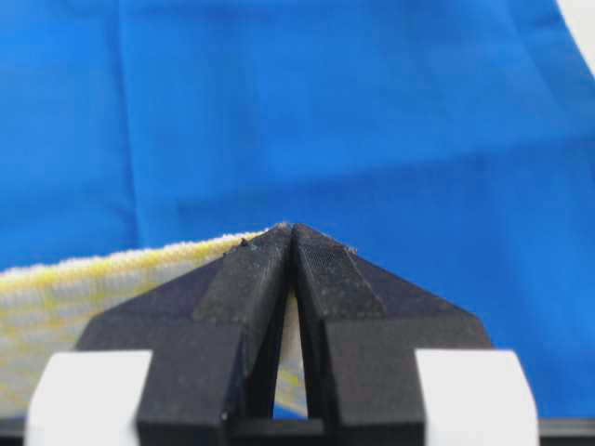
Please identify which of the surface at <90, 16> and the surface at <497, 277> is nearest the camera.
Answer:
The surface at <497, 277> is closer to the camera.
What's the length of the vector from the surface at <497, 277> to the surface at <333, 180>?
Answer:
It's about 10.6 cm.
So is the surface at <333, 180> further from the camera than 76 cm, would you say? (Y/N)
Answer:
N
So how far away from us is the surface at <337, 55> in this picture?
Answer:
That's 37.4 cm.
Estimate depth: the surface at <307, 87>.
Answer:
Roughly 36.4 cm from the viewpoint.
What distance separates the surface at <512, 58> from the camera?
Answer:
Somewhere near 38.1 cm.
